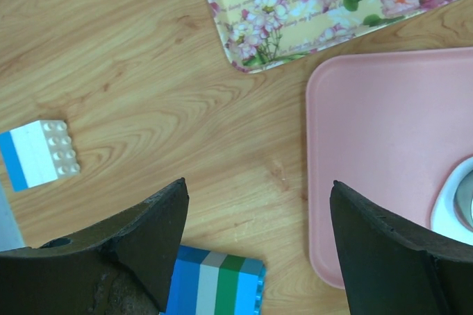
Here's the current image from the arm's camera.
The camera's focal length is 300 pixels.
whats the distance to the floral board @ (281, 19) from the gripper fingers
19.8 cm.
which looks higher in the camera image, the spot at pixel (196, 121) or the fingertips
The spot at pixel (196, 121).
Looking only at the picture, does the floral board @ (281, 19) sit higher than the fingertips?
Yes.
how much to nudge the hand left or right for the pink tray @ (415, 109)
Right by 14.1 cm.
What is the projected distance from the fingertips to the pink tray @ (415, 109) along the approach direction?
12.2 cm.
